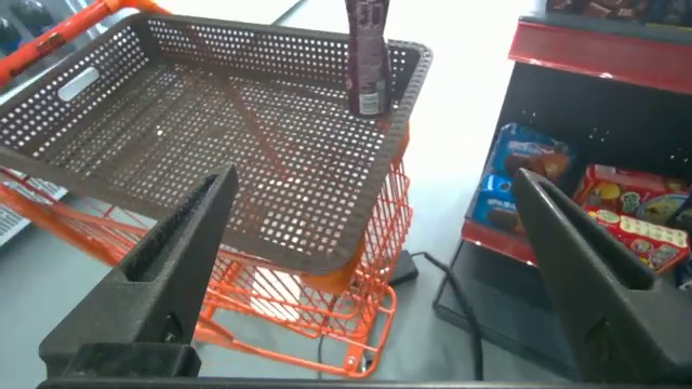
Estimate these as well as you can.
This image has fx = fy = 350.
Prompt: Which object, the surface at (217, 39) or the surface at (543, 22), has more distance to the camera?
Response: surface at (217, 39)

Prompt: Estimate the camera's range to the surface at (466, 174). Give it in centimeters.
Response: 131.0

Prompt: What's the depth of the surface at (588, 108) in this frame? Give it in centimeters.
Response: 65.6

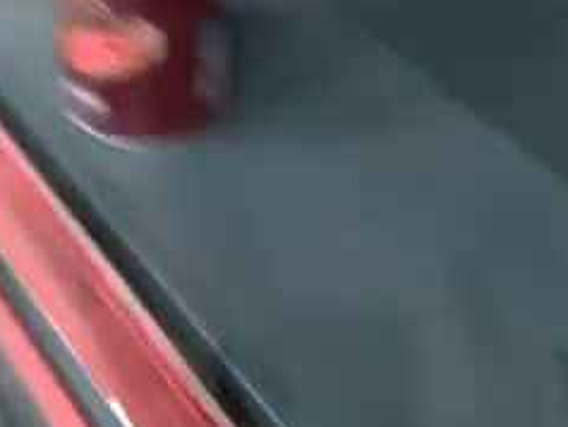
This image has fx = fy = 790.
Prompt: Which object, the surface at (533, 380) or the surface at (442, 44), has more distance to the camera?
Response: surface at (442, 44)

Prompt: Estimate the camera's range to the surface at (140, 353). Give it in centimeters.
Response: 26.5

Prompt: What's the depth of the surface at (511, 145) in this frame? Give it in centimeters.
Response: 32.1

